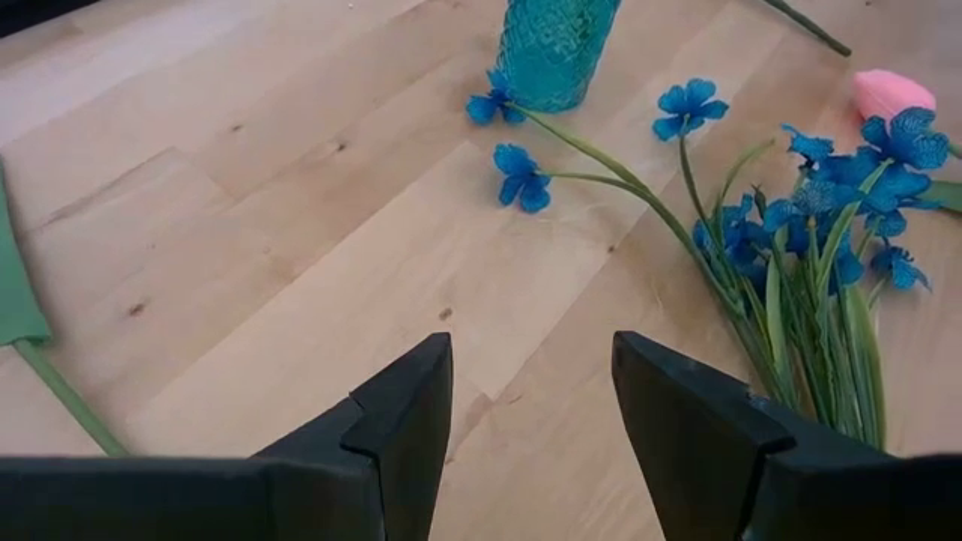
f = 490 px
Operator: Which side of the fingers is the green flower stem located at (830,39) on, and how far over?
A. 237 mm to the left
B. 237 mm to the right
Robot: B. 237 mm to the right
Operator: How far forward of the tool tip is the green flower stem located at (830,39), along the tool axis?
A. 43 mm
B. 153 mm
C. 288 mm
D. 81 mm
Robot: C. 288 mm
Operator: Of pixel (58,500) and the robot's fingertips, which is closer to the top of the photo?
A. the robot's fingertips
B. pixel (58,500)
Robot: A. the robot's fingertips
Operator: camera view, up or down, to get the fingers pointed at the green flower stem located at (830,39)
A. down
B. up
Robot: B. up
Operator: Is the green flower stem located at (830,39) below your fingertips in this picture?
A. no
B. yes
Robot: A. no
